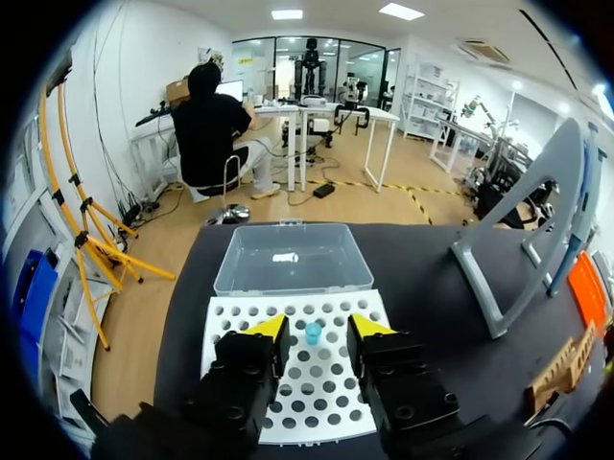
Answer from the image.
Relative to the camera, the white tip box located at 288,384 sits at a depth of 10 cm.
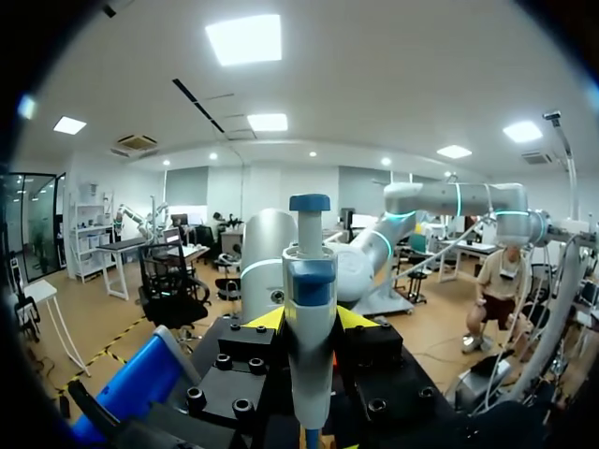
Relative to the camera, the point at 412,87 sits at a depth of 152 cm.
